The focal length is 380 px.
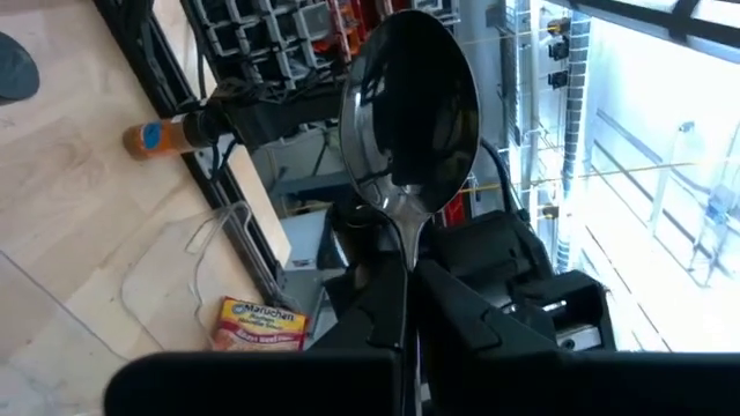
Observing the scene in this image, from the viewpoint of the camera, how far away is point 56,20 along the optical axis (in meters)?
0.40

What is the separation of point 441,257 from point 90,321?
0.37 metres

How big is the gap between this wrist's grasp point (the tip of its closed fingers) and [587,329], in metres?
0.12

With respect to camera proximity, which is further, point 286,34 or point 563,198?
point 563,198

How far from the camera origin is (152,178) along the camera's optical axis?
49.7 cm

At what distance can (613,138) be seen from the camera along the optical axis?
4.10 meters

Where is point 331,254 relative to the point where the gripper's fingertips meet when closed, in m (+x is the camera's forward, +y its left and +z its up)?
(2.194, 0.260, -0.257)

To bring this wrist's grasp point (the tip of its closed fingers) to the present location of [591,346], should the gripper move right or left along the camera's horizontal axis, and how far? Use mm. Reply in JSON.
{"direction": "right", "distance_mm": 93}

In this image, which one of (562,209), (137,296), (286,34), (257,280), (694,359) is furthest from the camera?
(562,209)

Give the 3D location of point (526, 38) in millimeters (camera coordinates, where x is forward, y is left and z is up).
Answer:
(4274, -1790, 1983)

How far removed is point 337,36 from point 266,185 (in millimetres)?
1166

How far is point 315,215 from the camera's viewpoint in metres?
2.37

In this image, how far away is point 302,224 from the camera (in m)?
2.35

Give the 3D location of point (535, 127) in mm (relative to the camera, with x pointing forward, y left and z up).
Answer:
(4551, -2013, 1012)

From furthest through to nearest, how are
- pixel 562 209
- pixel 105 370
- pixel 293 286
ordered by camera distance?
pixel 562 209
pixel 293 286
pixel 105 370

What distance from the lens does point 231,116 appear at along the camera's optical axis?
0.51 metres

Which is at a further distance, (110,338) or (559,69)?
(559,69)

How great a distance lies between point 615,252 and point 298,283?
3658mm

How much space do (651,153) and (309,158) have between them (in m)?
3.34

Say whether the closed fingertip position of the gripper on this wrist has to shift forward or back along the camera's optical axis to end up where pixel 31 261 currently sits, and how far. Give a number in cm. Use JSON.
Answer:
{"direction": "forward", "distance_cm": 22.6}

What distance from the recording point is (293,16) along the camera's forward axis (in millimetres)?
1975

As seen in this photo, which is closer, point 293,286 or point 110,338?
point 110,338

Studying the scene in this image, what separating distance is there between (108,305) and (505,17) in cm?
492.5

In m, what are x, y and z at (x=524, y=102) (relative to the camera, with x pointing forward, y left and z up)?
(4.532, -1.864, 1.319)

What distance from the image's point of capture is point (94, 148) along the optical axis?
41.6 centimetres

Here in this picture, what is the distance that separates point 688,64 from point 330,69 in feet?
9.48

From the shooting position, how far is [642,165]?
3754 mm
